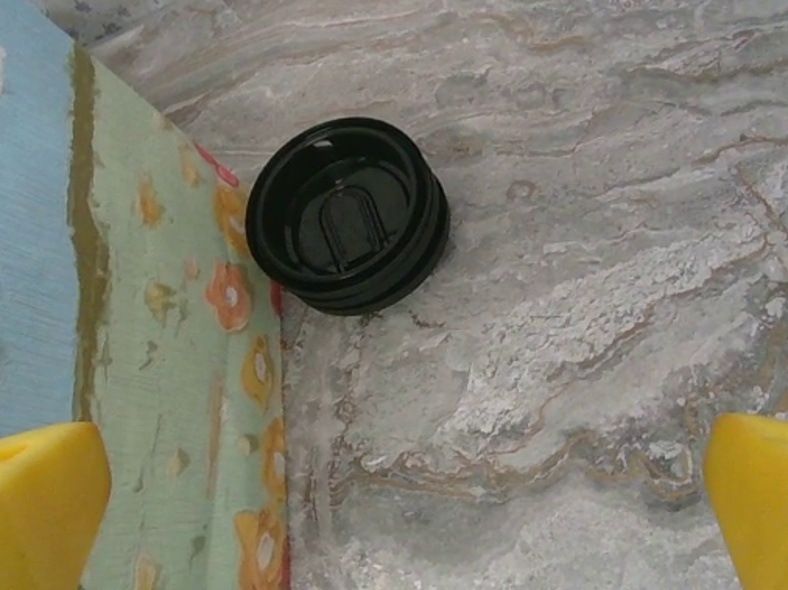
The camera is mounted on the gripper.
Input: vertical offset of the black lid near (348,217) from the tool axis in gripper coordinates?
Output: down by 52 mm
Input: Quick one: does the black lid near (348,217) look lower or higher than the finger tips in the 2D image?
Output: higher
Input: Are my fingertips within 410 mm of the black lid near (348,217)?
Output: yes
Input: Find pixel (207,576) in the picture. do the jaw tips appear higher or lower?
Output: higher
